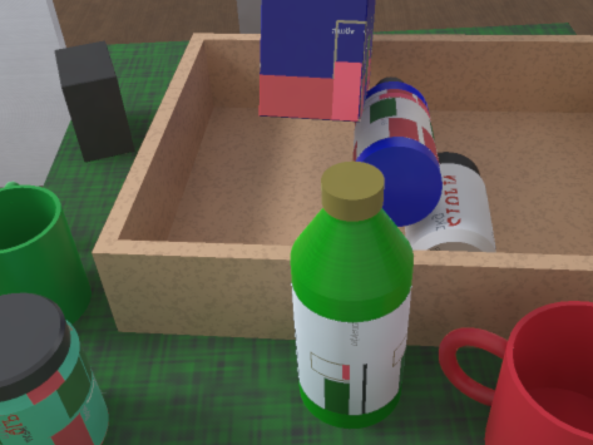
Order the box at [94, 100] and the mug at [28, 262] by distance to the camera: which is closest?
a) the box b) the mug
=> b
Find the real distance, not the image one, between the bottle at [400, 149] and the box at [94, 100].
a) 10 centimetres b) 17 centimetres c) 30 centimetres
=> c
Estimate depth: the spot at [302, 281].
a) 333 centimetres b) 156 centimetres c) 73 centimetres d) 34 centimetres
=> d
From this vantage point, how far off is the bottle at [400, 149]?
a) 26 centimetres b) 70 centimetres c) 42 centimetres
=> c
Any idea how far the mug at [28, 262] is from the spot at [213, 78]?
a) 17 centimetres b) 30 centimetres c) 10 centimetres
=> b
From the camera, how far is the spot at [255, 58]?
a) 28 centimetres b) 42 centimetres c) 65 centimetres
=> c
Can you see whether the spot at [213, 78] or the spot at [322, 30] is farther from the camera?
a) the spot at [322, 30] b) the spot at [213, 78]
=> b
